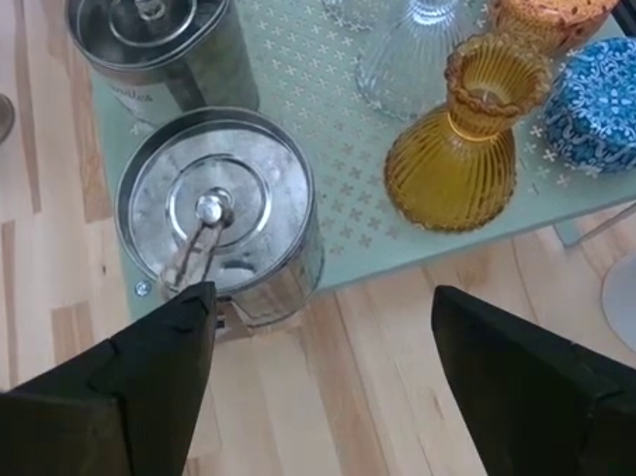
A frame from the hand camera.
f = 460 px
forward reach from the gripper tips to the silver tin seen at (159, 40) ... 11 cm
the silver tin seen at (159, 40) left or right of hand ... left
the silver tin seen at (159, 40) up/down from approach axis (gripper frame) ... up: 6 cm
